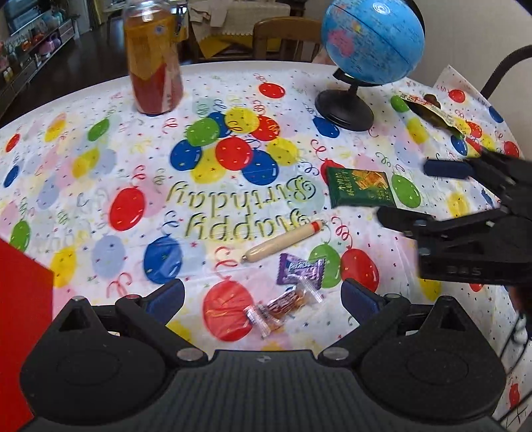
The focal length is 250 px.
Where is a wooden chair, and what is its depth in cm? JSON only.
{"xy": [286, 37], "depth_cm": 57.7}
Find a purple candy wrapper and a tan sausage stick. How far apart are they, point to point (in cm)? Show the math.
Purple candy wrapper: at (299, 268), depth ≈ 21.4 cm
Tan sausage stick: at (283, 241), depth ≈ 22.5 cm
Gap in the image plane ≈ 2.7 cm
Depth gap = 22.5 − 21.4 = 1.1 cm
Distance = √(gap in the image plane² + depth gap²) = √(2.7² + 1.1²) = 2.9 cm
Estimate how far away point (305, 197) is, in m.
0.257
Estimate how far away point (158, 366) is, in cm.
5.2
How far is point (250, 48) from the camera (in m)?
1.523
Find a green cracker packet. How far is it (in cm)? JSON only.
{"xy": [361, 188], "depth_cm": 25.8}
